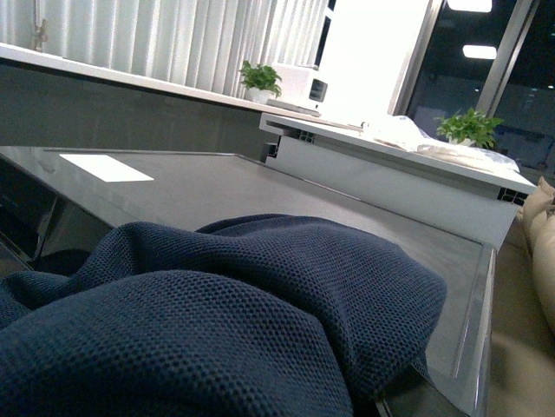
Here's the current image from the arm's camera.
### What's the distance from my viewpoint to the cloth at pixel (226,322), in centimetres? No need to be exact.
Somewhere near 6 cm.

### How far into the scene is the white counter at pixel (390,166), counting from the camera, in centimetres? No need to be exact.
I'd say 75 cm.

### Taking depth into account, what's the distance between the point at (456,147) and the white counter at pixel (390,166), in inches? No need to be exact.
approx 5 in

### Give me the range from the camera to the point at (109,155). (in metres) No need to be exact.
About 0.55 m.

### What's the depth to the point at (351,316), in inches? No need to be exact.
3 in, roughly.

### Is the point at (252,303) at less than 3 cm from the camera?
no

